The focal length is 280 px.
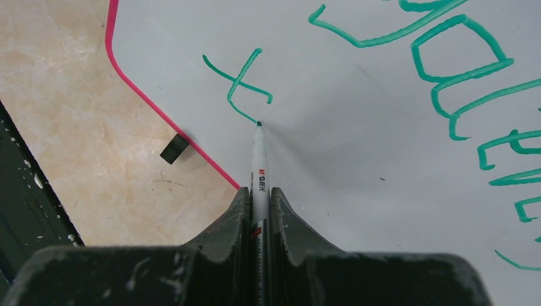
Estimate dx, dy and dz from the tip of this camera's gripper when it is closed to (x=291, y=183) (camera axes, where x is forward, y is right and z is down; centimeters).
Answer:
(5.9, 2.0, 0.1)

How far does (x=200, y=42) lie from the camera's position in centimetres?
16.9

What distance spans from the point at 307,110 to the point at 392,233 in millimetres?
106

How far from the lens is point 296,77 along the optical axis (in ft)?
0.503

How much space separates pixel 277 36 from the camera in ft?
0.472

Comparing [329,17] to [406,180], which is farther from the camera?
[406,180]

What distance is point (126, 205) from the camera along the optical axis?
0.258 metres

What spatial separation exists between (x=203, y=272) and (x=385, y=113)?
0.433ft

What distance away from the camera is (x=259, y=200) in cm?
11.6

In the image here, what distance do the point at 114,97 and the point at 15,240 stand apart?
156 millimetres

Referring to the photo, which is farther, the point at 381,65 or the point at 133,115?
the point at 133,115

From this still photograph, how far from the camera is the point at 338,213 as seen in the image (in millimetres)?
204

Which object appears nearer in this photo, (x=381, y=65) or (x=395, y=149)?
(x=381, y=65)

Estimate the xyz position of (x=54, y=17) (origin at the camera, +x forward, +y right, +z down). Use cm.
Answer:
(24.1, -19.1, -12.1)

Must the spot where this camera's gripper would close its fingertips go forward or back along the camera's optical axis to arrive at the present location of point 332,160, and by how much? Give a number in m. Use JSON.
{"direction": "forward", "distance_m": 0.028}

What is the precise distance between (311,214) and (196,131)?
0.114 metres

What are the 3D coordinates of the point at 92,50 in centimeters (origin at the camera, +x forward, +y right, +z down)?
(24.6, -16.1, -9.4)

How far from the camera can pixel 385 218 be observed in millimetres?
185

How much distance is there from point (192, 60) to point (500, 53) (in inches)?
6.35

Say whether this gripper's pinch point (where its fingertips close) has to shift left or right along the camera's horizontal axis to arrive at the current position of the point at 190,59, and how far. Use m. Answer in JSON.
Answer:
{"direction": "left", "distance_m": 0.049}

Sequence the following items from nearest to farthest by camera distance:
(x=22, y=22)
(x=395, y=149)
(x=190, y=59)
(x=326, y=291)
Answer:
(x=326, y=291) → (x=395, y=149) → (x=190, y=59) → (x=22, y=22)

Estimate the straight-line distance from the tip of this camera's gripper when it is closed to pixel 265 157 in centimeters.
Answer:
1.9

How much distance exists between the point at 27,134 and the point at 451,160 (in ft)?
1.079

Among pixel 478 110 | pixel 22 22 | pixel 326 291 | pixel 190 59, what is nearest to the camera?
pixel 326 291

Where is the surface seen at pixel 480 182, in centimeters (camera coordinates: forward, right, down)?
(14.0, 10.8, 1.4)

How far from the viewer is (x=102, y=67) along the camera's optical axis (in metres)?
0.248

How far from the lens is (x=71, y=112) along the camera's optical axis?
24.7 cm
